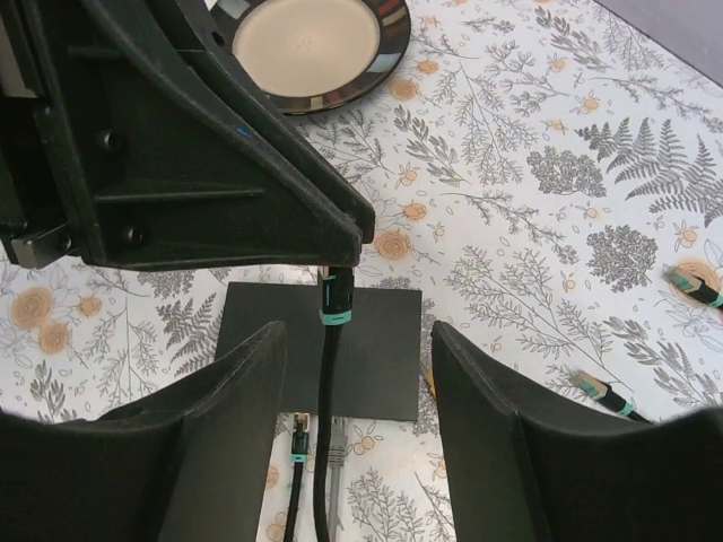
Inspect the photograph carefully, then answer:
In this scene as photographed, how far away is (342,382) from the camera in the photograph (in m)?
0.329

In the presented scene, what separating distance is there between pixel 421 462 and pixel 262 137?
272mm

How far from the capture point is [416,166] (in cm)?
42.1

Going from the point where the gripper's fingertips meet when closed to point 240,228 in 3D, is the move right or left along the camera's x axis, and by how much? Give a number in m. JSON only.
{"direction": "left", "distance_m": 0.037}

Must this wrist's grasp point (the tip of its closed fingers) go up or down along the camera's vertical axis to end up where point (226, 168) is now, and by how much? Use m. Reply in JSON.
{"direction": "up", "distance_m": 0.051}

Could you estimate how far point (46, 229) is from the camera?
12.9 centimetres

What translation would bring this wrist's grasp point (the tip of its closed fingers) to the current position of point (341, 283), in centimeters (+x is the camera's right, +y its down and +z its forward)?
(-0.6, -1.6, 0.5)

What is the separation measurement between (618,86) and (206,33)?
439 millimetres

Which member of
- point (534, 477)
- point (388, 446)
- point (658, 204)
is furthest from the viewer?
point (658, 204)

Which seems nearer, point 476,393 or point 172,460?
point 172,460

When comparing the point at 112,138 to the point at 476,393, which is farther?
the point at 112,138

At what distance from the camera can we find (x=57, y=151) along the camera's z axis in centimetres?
12.1

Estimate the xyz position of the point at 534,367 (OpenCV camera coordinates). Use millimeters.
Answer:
(136, 72, 347)

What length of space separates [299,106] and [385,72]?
9.0cm

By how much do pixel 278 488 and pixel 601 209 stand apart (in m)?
0.356

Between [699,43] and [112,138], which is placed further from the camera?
[699,43]

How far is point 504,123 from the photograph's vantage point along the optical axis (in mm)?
431

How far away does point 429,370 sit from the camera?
341mm

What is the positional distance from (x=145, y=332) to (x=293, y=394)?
151mm

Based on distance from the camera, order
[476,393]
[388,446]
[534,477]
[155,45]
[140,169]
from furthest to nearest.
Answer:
[388,446] → [140,169] → [155,45] → [476,393] → [534,477]

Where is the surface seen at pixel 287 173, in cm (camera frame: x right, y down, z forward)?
(-2.2, -3.0, 13.1)

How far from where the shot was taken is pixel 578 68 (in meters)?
0.448

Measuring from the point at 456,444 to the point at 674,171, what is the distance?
1.354 feet

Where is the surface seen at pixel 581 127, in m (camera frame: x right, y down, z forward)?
(0.210, -0.143, 0.422)

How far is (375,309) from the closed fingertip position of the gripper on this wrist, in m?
0.198

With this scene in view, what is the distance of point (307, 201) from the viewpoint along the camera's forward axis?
13.4cm

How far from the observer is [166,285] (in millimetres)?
397
